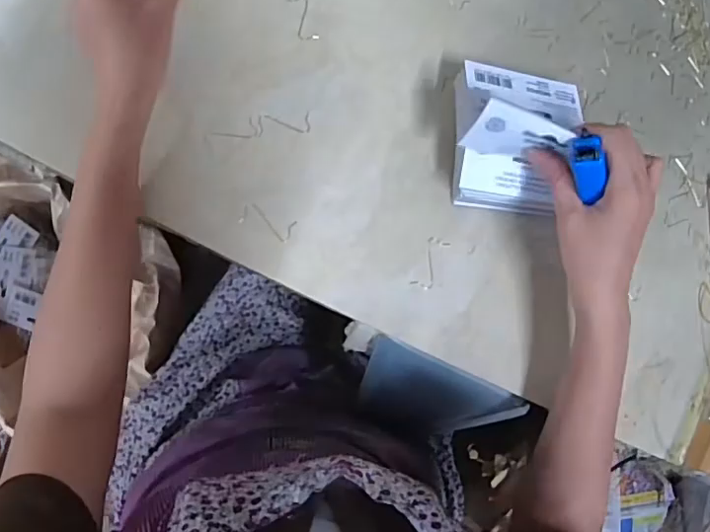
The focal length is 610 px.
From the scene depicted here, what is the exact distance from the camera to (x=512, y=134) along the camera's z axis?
1.257 ft

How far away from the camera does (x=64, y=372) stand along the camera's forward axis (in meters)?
0.32

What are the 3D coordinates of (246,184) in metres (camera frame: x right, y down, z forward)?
(-0.076, -0.057, 0.419)

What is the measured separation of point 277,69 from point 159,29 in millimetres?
103

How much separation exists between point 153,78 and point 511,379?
342 millimetres

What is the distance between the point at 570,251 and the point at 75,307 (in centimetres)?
31.4

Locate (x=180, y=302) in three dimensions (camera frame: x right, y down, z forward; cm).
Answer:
(-19.4, 4.2, 65.9)

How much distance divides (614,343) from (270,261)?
0.25 m

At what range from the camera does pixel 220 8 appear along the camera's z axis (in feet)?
1.37

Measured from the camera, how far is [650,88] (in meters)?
0.51

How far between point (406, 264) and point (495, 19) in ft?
0.71

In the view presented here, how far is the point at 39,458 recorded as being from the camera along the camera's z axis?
0.30 meters

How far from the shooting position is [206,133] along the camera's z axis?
1.355 ft

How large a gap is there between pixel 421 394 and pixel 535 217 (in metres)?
0.17

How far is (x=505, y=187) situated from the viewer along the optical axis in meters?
0.43

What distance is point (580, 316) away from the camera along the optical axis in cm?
39.2

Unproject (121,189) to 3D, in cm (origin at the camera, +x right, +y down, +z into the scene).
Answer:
(-14.2, -4.6, 34.8)

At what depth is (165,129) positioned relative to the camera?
1.333 ft
